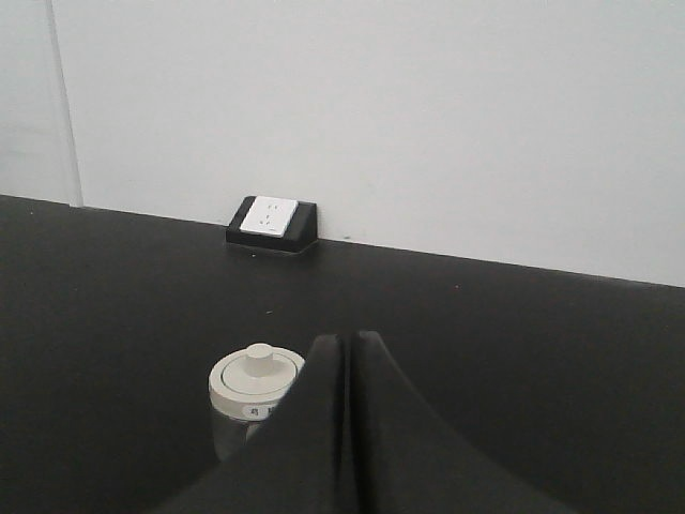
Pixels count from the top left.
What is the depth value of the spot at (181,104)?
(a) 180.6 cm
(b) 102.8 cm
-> (b) 102.8 cm
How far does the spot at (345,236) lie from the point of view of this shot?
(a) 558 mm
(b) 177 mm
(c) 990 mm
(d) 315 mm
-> (c) 990 mm
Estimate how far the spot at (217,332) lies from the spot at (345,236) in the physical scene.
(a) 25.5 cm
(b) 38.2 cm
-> (b) 38.2 cm
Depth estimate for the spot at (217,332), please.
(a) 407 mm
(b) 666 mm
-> (b) 666 mm
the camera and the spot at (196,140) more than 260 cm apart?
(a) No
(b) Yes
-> (a) No
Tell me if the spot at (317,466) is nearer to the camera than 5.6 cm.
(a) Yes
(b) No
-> (b) No
